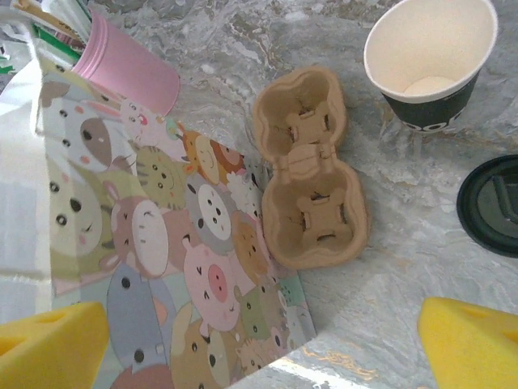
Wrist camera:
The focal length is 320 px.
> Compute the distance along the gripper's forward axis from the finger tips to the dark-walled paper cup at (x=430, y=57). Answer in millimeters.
Looking down the gripper's axis, the fingertips are behind the dark-walled paper cup at (x=430, y=57) by 246 mm.
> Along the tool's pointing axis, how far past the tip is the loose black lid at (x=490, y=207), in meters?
The forward distance from the fingertips along the tool axis to the loose black lid at (x=490, y=207) is 0.169 m.
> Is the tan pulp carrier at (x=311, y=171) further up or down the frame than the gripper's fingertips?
The tan pulp carrier at (x=311, y=171) is further up in the frame.
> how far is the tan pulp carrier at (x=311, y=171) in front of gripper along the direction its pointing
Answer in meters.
The gripper's remaining advance to be level with the tan pulp carrier at (x=311, y=171) is 0.234 m.
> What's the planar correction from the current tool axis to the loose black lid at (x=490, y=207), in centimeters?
Aligning the claw with the loose black lid at (x=490, y=207) in the tool frame takes 19.7 cm to the right and 5.2 cm down.
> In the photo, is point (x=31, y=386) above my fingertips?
No.
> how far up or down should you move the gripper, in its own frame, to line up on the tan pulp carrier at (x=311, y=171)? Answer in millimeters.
In the gripper's frame, the vertical correction needed to align with the tan pulp carrier at (x=311, y=171) is 45 mm down.
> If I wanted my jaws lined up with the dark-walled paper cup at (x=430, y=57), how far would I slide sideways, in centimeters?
The lateral move that lines the hand up with the dark-walled paper cup at (x=430, y=57) is 15.7 cm to the right.
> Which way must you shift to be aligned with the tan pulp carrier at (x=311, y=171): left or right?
The side of the gripper that the tan pulp carrier at (x=311, y=171) is on is the right.
